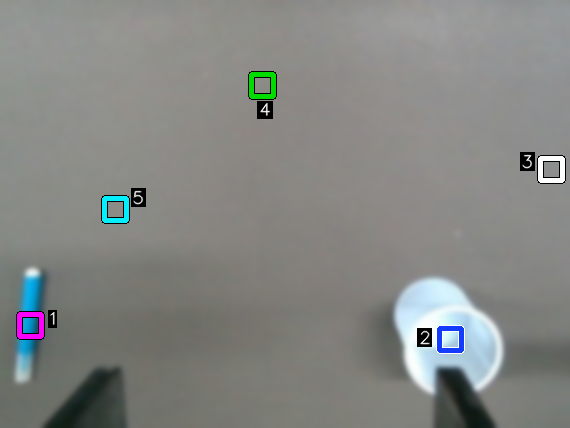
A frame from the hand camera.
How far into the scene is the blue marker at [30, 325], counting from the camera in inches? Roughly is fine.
about 24 inches

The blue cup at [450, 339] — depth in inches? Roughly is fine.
about 22 inches

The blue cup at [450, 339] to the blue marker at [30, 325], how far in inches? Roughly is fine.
about 18 inches

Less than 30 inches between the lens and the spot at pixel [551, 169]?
yep

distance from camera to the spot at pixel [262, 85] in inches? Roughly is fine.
about 21 inches

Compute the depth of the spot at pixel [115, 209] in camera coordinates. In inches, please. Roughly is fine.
about 23 inches

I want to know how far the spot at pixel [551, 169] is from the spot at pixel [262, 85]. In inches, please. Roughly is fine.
about 12 inches

